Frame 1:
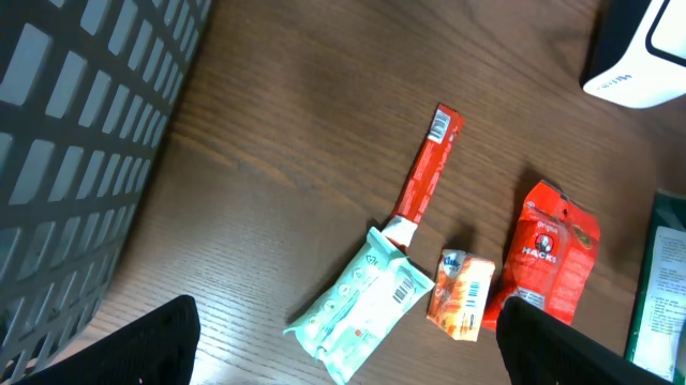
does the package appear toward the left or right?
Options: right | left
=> right
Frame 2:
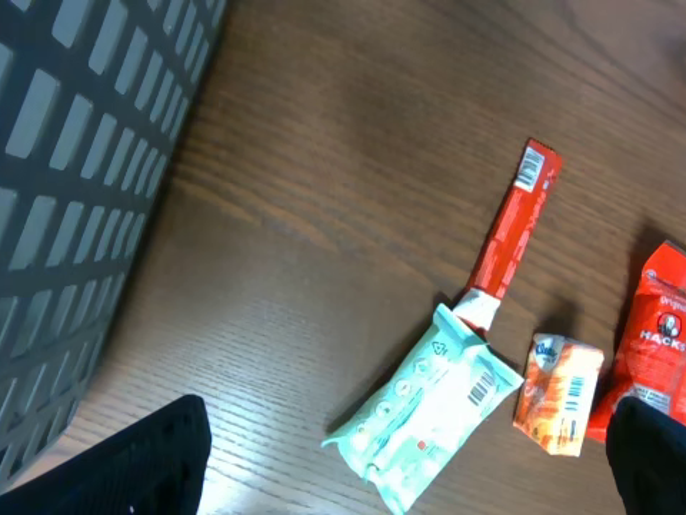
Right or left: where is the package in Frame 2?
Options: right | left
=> right
